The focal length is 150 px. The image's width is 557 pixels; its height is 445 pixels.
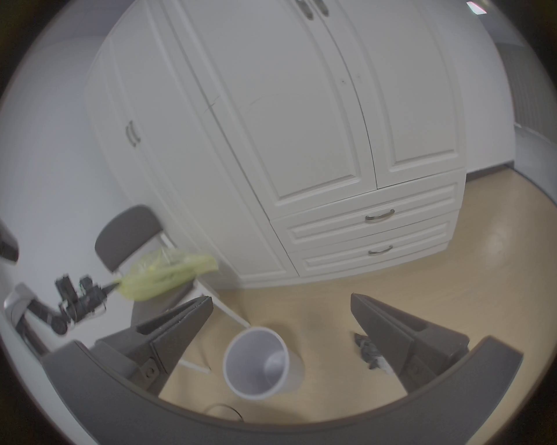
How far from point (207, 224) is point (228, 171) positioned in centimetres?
29.0

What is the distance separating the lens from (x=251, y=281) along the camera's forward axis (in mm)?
860

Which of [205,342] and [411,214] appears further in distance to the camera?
[205,342]

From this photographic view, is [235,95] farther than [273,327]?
No

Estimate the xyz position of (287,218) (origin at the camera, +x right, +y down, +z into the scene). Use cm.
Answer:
(3.5, -1.7, 55.0)

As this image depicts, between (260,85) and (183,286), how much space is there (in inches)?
27.35

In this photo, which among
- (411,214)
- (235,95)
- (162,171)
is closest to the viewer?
(235,95)

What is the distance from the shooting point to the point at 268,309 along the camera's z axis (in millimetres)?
747

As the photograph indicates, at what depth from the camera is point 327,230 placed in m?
0.553

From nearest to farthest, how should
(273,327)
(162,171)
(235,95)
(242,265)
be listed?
(235,95)
(162,171)
(273,327)
(242,265)

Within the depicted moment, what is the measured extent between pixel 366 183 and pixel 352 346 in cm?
60.2

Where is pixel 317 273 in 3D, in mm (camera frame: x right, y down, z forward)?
(194, 252, 714)

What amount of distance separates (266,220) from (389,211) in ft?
1.499

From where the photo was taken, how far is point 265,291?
0.860 metres

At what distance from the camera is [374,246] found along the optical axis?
1.838 feet

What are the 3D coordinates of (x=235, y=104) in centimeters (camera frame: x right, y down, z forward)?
(-12.3, -34.4, 35.6)

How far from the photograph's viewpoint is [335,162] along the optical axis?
16.24 inches

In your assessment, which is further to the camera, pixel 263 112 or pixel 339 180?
pixel 339 180

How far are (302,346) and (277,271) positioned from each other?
0.377 metres

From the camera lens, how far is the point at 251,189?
0.509 meters

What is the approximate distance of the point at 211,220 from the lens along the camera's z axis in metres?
0.626

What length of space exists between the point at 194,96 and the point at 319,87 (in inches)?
14.80

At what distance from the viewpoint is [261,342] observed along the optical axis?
0.472 m
